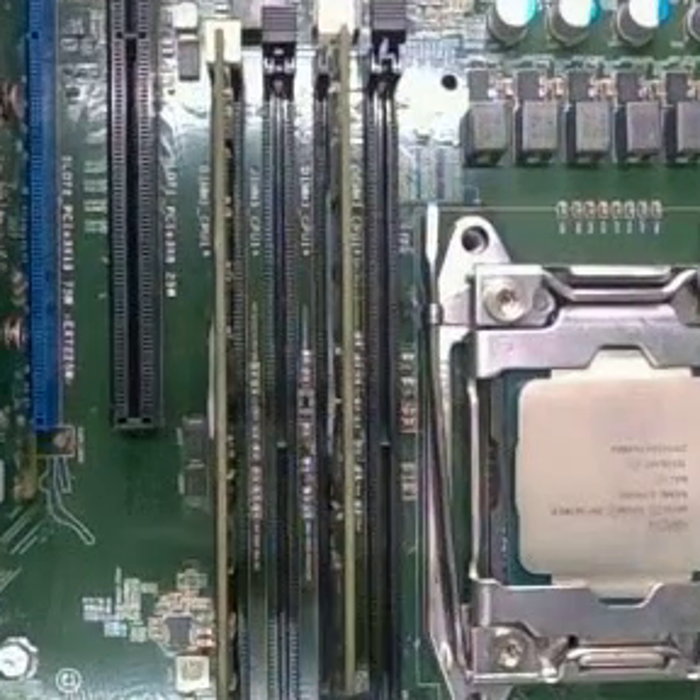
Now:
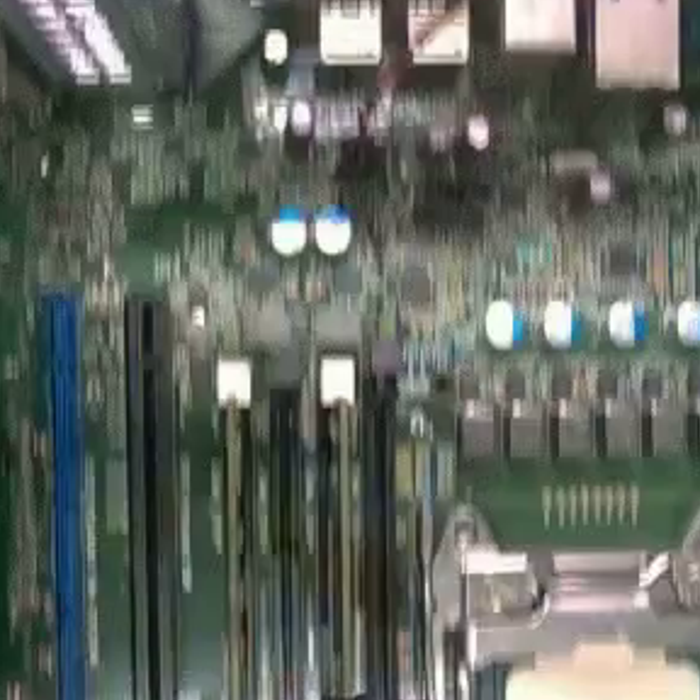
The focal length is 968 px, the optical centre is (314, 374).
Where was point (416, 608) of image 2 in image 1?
[421, 321]
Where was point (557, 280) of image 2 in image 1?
out of view
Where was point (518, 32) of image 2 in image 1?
out of view
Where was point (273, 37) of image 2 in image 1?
out of view
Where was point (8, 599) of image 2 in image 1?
out of view
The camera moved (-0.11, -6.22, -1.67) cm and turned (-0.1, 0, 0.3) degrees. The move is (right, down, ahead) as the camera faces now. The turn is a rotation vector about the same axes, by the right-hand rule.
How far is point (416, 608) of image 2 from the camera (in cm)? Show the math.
In image 1: (421, 321)
Lens distortion: small
Corrected for the turn = (421, 321) rotated by (0.1, 0, -0.3) degrees = (421, 319)
Parallax in y = 319 - 608 = -289 px
Pixels from centre = 319 - 374 = -55 px
Depth = (focal length * move down - pixels from centre * move ahead) / parallax = (968 * (-6.22) - (-55) * (-1.67)) / (-289) = (-6020.96 - 91.85) / (-289) = -6112.81 / (-289) = 21.2 cm
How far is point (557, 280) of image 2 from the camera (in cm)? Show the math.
In image 1: out of view, so can't triangulate
Depth by eye: about 21.2 cm
